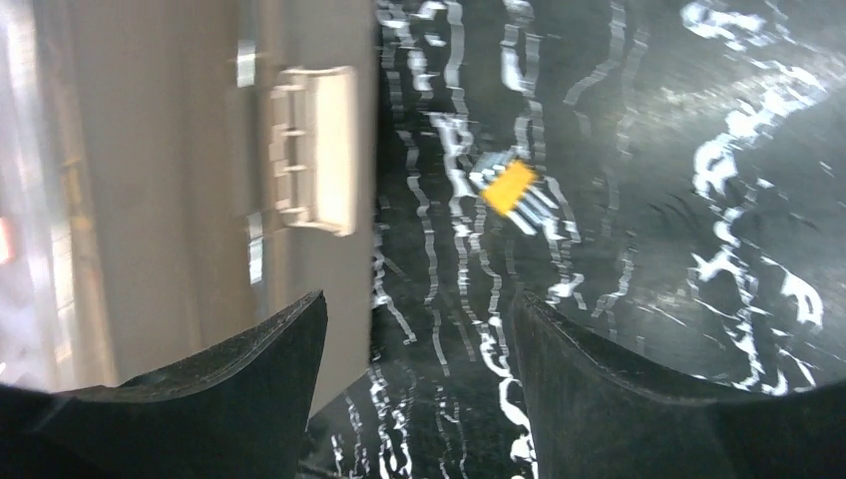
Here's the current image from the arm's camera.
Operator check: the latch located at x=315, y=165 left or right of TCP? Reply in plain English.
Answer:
With the gripper as reference, the latch located at x=315, y=165 sits to the left.
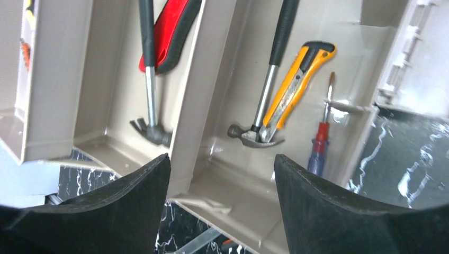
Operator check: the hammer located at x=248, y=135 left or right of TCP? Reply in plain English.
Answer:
With the gripper as reference, the hammer located at x=248, y=135 sits to the right.
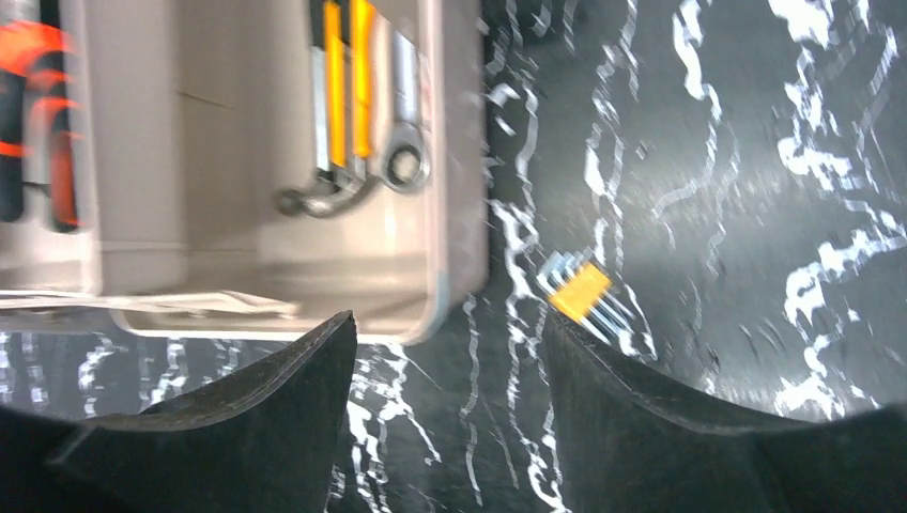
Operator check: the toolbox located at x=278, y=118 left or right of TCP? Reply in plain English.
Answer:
With the gripper as reference, the toolbox located at x=278, y=118 sits to the left.
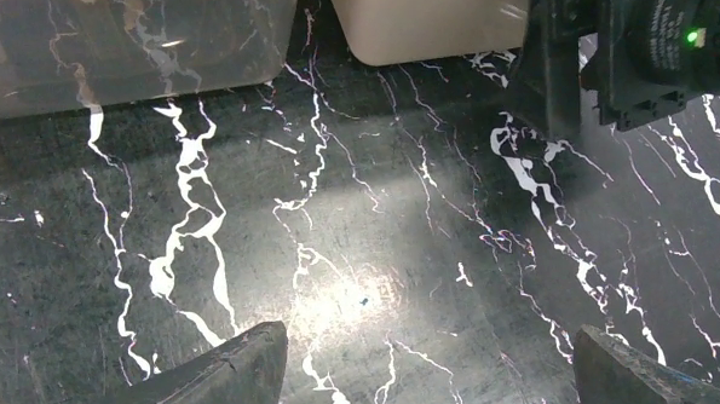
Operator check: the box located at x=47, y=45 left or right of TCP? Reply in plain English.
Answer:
With the gripper as reference, the box located at x=47, y=45 sits to the left.
